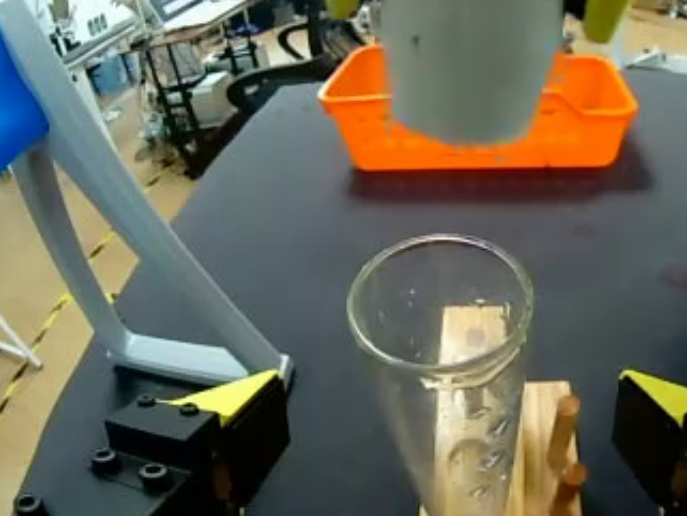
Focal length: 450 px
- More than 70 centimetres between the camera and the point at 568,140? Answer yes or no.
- No
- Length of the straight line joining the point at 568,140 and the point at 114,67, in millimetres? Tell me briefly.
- Measured point to point, the point at 568,140 and the point at 114,67 are 4939 millimetres apart.
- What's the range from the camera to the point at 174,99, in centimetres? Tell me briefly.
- The point at 174,99 sits 219.2 centimetres from the camera.
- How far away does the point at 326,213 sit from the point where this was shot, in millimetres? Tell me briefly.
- From the lens, the point at 326,213 is about 420 millimetres away.
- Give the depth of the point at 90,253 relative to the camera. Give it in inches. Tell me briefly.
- Seen from the camera, the point at 90,253 lies at a depth of 77.8 inches.
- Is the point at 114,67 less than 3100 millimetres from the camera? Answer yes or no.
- No
